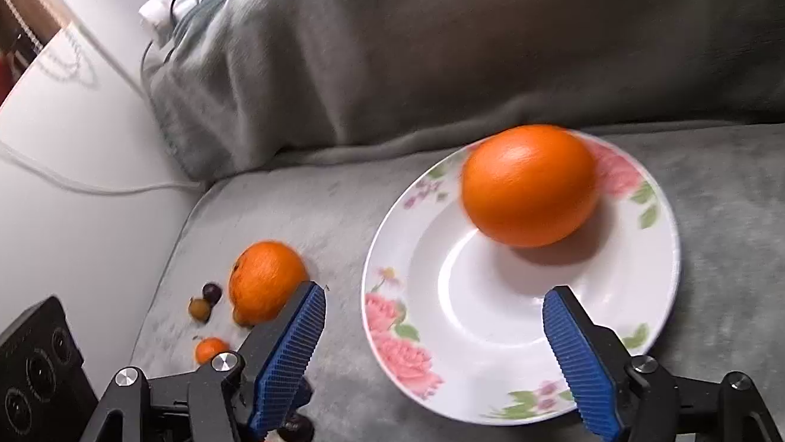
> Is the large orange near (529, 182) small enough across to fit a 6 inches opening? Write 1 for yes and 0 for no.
1
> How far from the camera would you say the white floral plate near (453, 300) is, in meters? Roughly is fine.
0.21
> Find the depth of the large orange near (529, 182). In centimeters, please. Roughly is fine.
17
